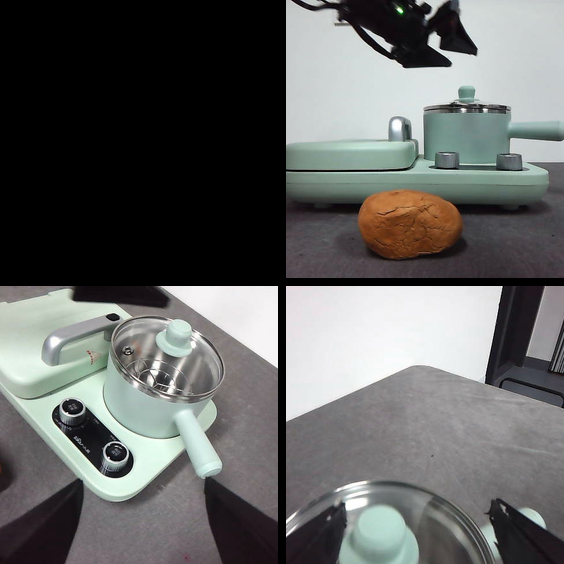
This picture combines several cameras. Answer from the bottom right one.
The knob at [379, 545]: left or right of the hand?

Left.

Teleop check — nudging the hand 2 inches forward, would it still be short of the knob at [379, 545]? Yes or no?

No.

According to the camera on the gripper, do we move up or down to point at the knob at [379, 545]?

Down.

